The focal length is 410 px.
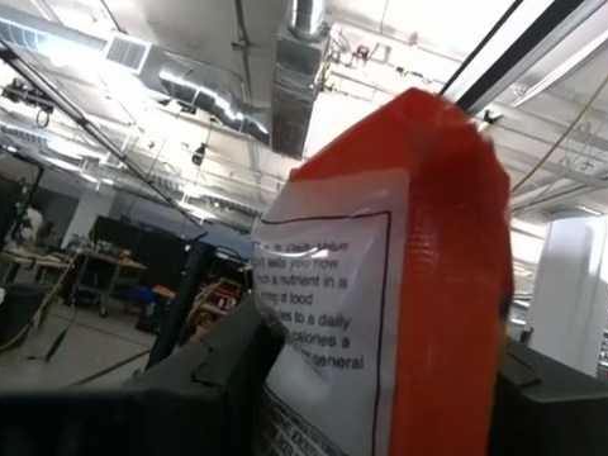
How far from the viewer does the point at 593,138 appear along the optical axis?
325.0 cm

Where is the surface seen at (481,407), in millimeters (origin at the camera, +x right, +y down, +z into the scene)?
(25, 25, 57)

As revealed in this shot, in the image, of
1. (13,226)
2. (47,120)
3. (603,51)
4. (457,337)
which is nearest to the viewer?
(457,337)

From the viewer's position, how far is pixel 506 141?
3.610 m

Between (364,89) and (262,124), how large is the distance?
3.314ft

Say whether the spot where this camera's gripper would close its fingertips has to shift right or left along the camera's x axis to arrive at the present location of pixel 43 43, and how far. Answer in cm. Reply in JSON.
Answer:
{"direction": "left", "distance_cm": 225.3}

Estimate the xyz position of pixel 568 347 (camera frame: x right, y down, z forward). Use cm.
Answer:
(235.8, 106.9, 361.1)

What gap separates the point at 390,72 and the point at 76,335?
4341 millimetres

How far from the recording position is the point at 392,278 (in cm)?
6.0

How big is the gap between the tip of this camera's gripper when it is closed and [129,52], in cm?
394.5

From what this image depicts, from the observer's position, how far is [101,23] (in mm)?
3571

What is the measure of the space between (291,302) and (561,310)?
4.484 m

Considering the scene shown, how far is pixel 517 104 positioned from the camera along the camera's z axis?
314.8cm

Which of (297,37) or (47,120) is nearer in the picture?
(297,37)

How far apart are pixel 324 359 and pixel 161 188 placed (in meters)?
5.686

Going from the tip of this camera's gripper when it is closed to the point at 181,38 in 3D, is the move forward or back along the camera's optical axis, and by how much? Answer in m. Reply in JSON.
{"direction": "forward", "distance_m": 3.361}

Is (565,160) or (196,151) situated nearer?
(565,160)

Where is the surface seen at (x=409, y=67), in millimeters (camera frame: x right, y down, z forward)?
(792, -1198, 3068)

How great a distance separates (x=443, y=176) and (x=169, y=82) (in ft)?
12.709

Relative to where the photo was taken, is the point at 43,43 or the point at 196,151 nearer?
the point at 43,43

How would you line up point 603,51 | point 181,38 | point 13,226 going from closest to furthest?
point 603,51 → point 181,38 → point 13,226

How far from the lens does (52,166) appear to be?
5166mm

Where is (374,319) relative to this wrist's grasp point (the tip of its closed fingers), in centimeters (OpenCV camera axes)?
(0.0, -0.6, -4.8)

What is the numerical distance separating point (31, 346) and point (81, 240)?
5.157 ft

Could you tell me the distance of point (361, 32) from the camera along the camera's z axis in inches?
114.09

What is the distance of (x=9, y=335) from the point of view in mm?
3703

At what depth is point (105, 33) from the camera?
11.681ft
